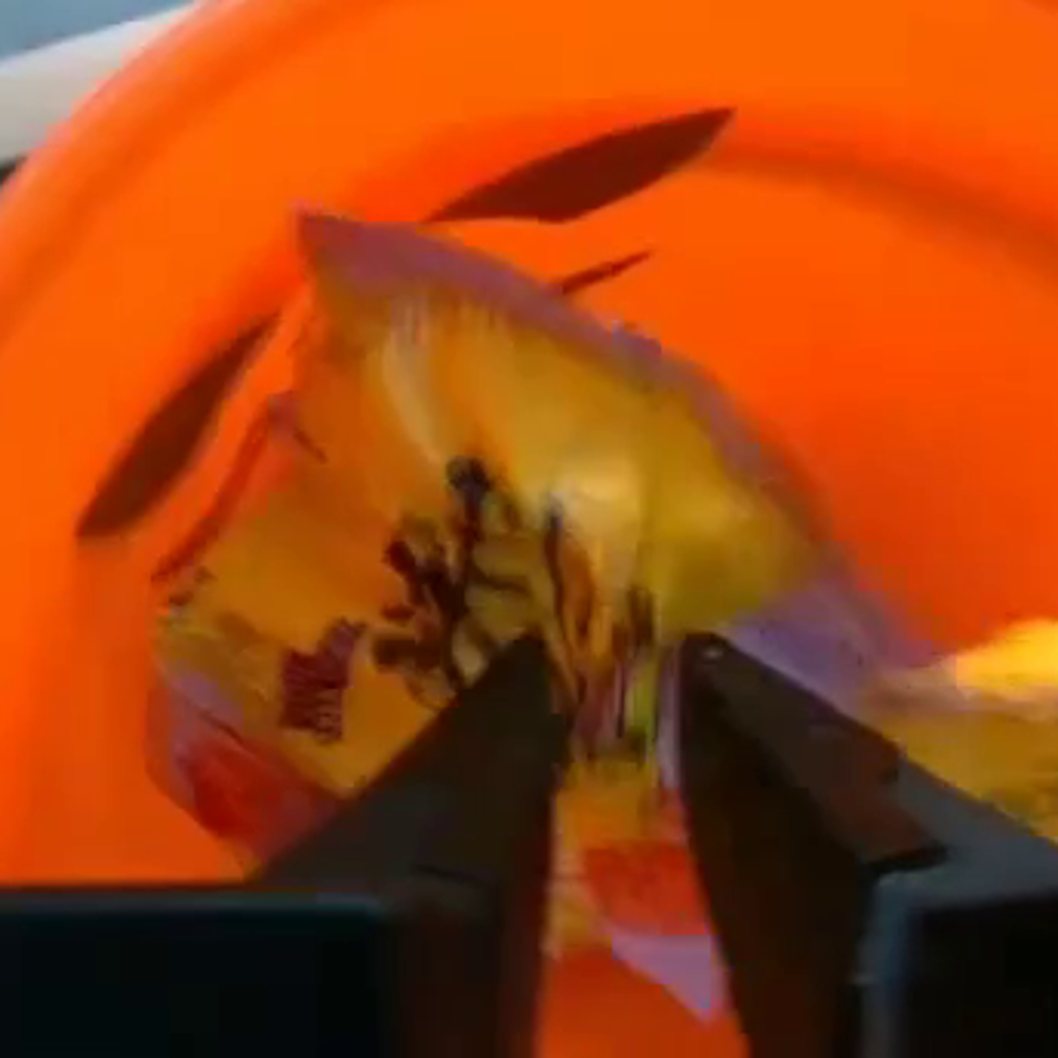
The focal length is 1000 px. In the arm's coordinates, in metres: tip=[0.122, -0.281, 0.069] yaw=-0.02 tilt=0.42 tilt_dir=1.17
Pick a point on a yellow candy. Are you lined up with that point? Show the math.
Yellow candy: at (518, 536)
Where the gripper would land: (630, 675)
Offset right in the image ≈ -0.012 m
Offset up in the image ≈ 0.015 m
Image right, in the arm's axes = (cos(yaw), sin(yaw)) = (cos(-0.02), sin(-0.02)) = (1.000, -0.020)
Image up, in the arm's axes = (-sin(yaw), cos(yaw)) = (0.020, 1.000)
Move = offset right × image right + offset up × image up = -0.012 × (1.000, -0.020) + 0.015 × (0.020, 1.000) = (-0.012, 0.015) m
Target = tip + move = (0.122, -0.281) + (-0.012, 0.015) = (0.110, -0.266) m
Length of the move = √((-0.012)² + 0.015²) = 0.019 m
Lined up (within 0.02 m)? 0.019 < 0.02, so yes
